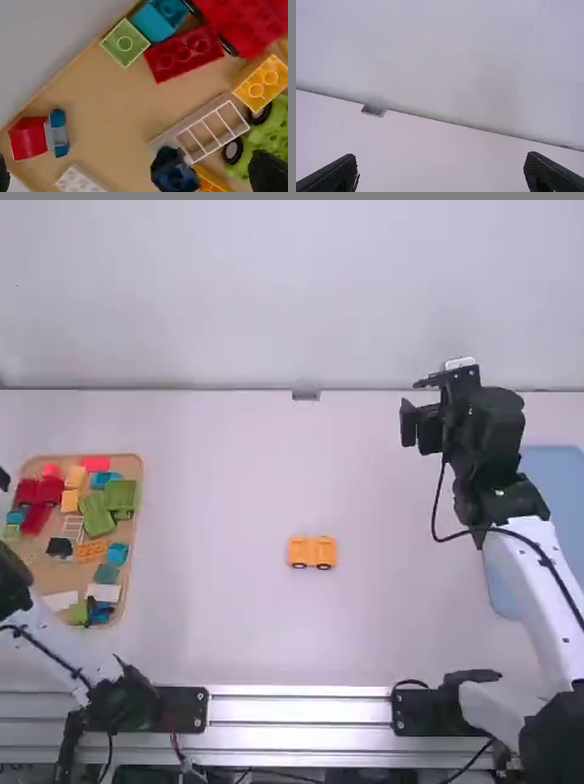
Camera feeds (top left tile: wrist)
Compared with the fingertips, the yellow block at (264, 82) sits off to the side by 122 millimetres right.
Along where the gripper points, the separation between its tips and the yellow block at (264, 82) is 128 millimetres.
